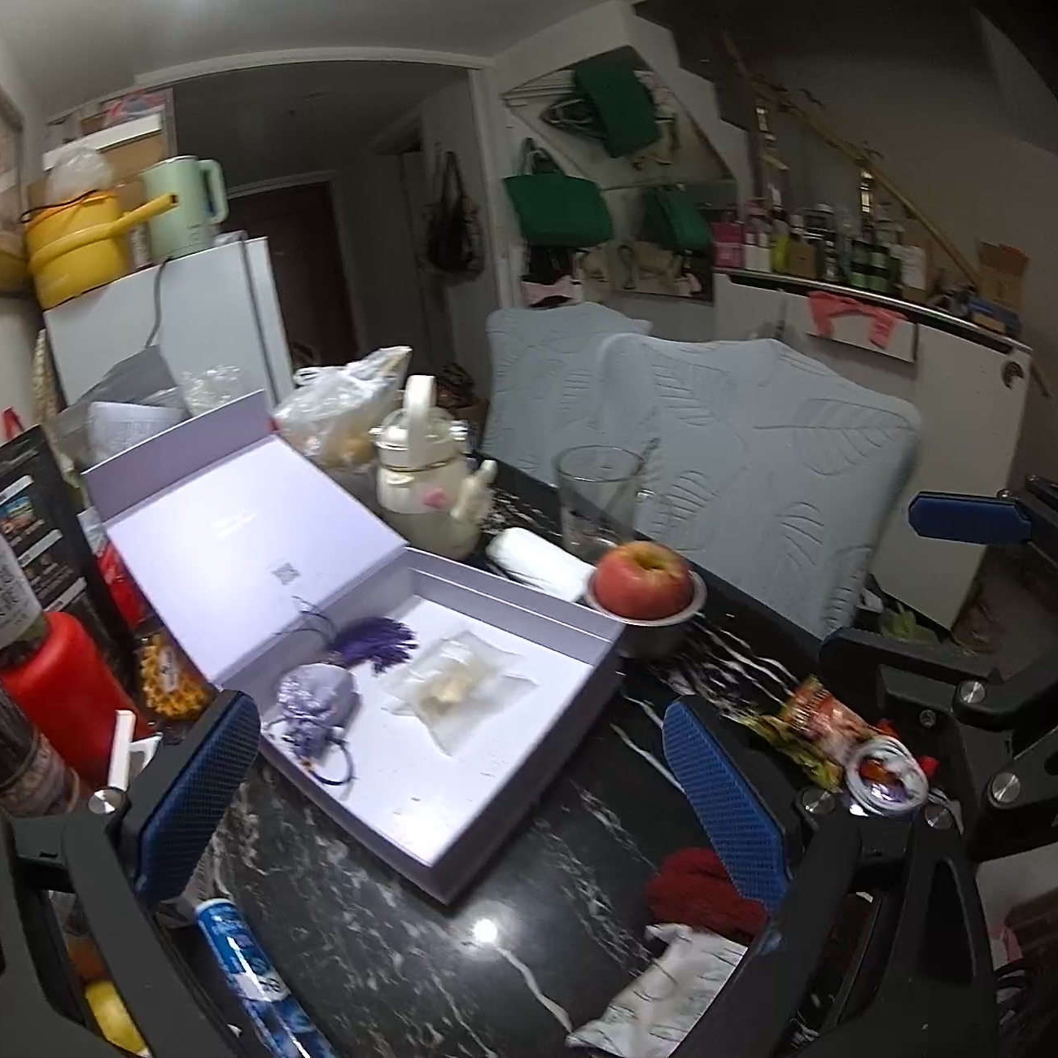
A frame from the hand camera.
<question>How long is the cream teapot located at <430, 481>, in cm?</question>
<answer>approx. 15.8 centimeters</answer>
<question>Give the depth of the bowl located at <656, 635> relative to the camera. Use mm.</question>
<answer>approx. 353 millimeters</answer>
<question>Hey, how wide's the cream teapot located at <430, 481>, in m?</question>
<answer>approx. 0.112 meters</answer>
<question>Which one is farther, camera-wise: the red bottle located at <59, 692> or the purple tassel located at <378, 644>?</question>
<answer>the purple tassel</answer>
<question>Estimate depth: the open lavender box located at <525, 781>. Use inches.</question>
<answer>approx. 10.7 inches</answer>
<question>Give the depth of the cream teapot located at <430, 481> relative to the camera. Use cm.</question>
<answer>approx. 47.1 centimeters</answer>
